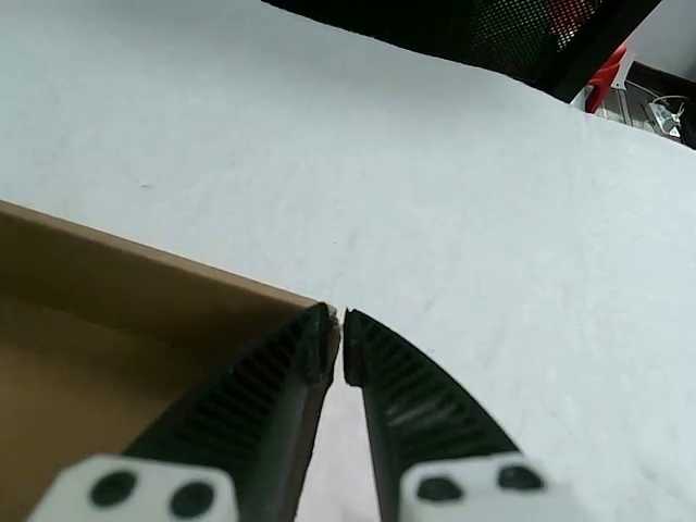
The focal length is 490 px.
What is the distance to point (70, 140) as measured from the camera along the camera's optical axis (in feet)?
0.73

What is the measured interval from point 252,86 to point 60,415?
19.1cm

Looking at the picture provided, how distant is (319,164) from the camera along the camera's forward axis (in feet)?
0.82

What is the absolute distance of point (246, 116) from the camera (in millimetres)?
259

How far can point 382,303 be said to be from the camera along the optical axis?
0.21m

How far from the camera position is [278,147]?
25.1 centimetres

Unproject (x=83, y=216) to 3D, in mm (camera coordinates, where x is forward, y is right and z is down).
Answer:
(201, -112, -18)

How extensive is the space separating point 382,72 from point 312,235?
0.14 m

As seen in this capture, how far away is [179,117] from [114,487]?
0.700 ft

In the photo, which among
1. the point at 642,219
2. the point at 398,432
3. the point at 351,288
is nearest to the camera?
the point at 398,432

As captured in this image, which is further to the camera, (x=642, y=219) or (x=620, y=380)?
(x=642, y=219)

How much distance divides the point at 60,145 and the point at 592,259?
26.4 centimetres

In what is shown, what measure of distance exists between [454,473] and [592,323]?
0.19m

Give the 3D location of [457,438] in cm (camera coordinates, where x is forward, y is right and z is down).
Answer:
(8.4, 1.7, 3.0)

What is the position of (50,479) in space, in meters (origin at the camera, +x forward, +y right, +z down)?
(0.147, -0.093, 0.066)

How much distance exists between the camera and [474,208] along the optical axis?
26.0 centimetres

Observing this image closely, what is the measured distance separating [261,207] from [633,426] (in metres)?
0.19

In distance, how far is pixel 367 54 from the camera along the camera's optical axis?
12.55 inches

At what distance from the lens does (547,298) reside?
0.23 m

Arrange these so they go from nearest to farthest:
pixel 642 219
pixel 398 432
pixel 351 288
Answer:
1. pixel 398 432
2. pixel 351 288
3. pixel 642 219

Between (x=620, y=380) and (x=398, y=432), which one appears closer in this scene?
(x=398, y=432)

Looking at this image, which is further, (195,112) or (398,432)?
(195,112)

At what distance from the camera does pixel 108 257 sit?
14.0 centimetres
